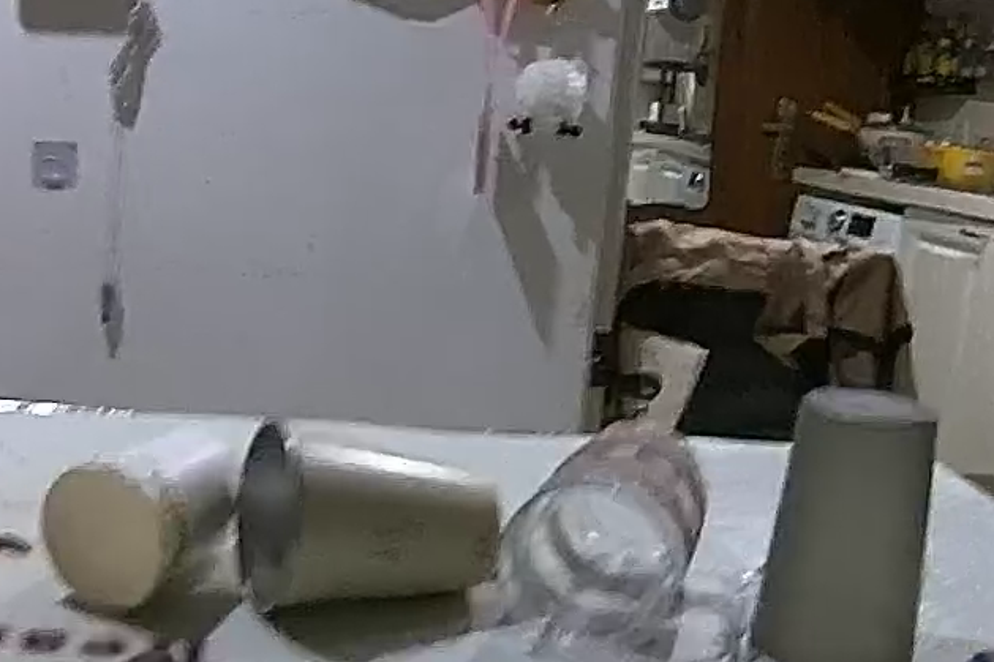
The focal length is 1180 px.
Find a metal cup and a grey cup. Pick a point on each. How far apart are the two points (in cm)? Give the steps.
Metal cup: pixel (334, 519), depth ≈ 46.0 cm
Grey cup: pixel (843, 575), depth ≈ 47.3 cm
Difference in the image plane ≈ 20.8 cm
Depth difference = 47.3 − 46.0 = 1.3 cm
Straight-line distance = √(difference in the image plane² + depth difference²) = √(20.8² + 1.3²) = 20.8 cm
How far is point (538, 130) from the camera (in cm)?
131.9
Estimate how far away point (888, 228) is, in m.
2.863
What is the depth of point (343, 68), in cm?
128.8
